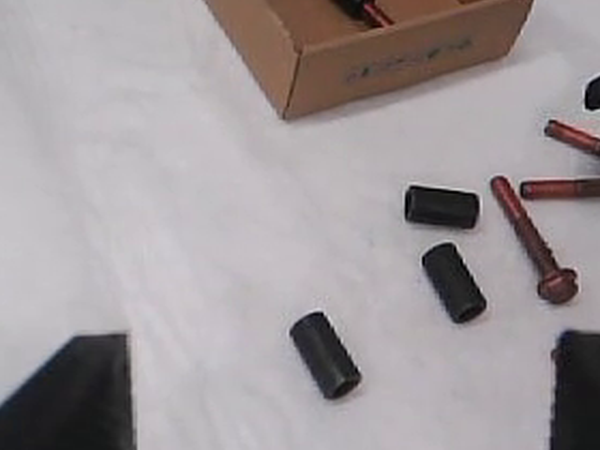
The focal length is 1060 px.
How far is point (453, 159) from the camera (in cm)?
53.2
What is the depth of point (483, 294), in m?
0.47
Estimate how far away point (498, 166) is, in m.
0.54
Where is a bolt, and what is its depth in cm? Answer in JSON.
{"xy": [556, 288], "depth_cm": 48.1}
